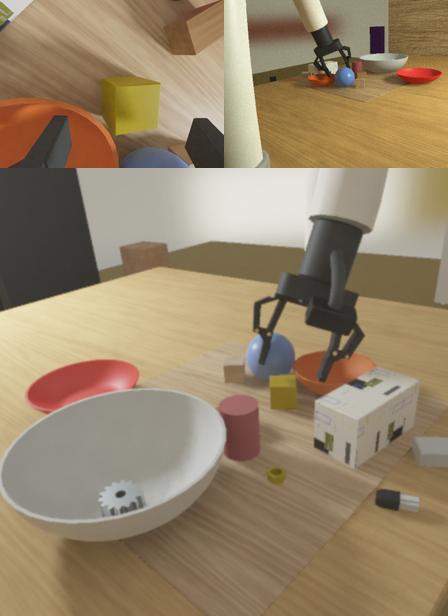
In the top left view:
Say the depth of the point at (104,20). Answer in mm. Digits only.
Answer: 109
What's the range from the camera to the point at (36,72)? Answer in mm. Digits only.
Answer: 101
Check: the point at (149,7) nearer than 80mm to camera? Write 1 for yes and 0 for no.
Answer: 0
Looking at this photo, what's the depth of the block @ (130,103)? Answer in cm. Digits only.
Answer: 9.2
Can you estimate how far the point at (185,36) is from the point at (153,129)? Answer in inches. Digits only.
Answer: 3.4
